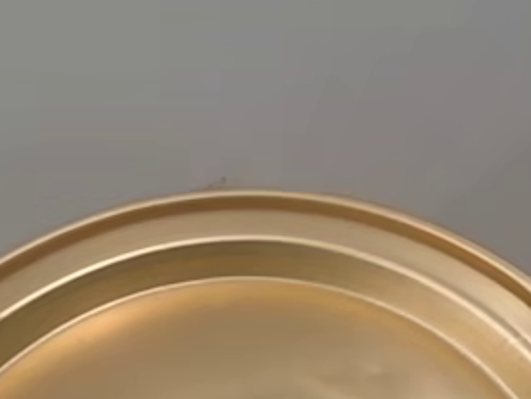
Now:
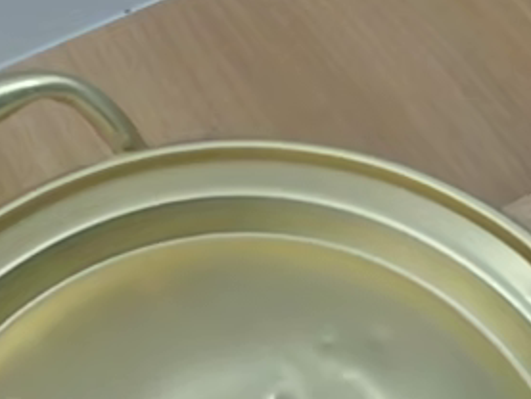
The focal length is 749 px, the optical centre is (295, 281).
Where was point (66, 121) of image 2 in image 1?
out of view
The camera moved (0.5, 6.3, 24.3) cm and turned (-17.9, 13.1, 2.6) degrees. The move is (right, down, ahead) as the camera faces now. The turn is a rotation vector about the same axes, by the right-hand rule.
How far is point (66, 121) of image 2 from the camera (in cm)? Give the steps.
In image 1: out of view, so can't triangulate
Depth ≈ 26.2 cm
